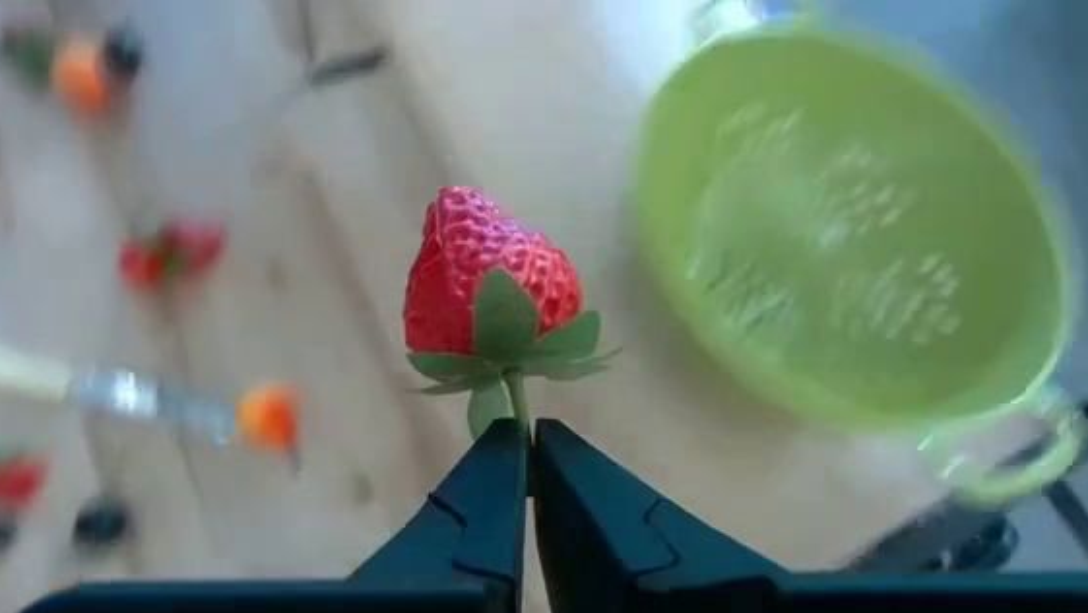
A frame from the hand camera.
If a gripper meant to grasp the leftmost of the red strawberry @ [14, 476] or the green colander @ [852, 224] in the image slipped onto the other one, which did it end up grasping?
the green colander
If a wiper moved rightward across the whole photo, which would it pass later, the red strawberry @ [14, 476] or the green colander @ [852, 224]?
the green colander
Would making a life-size cutout of the red strawberry @ [14, 476] as large as the green colander @ [852, 224] really is require scaling it up?
yes
